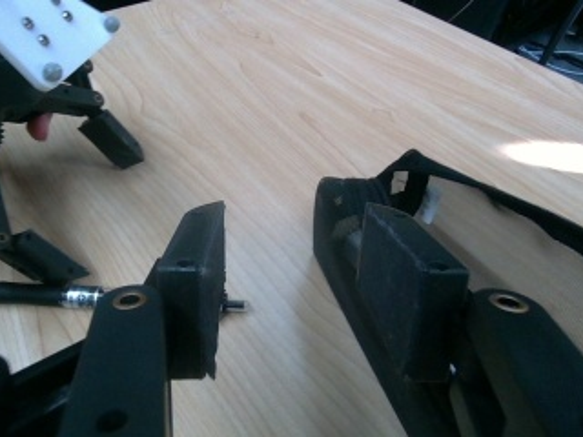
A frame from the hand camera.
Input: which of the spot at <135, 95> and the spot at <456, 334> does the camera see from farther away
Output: The farther one is the spot at <135, 95>.
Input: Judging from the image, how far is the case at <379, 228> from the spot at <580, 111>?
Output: Roughly 362mm in a straight line.
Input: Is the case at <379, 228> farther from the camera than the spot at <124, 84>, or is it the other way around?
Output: The spot at <124, 84> is deeper.
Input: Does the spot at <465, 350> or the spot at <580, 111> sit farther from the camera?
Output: I think the spot at <580, 111>.
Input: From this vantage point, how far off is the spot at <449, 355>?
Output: Maybe 78mm.
